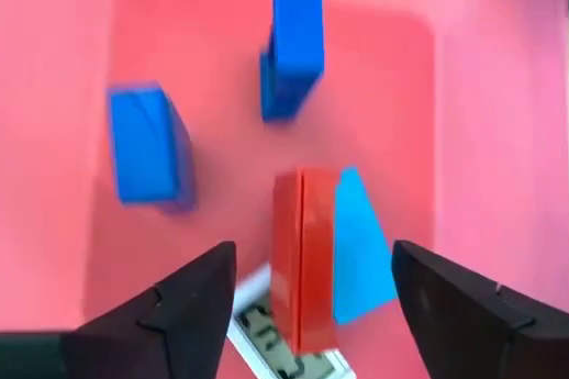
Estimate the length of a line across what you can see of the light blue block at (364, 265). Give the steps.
True span ≈ 5.6 cm
Edges: (364, 185), (364, 314)
Apparent span = 314 − 185 = 129 px
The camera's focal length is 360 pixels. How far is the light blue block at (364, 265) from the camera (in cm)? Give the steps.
Distance = focal length × true span ÷ apparent span = 360 × 5.6 ÷ 129 = 15.6 cm
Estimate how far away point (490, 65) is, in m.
0.19
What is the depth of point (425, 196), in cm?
18.4
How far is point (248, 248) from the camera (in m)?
0.17
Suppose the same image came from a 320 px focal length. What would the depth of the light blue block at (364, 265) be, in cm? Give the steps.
Distance = focal length × true span ÷ apparent span = 320 × 5.6 ÷ 129 = 13.9 cm
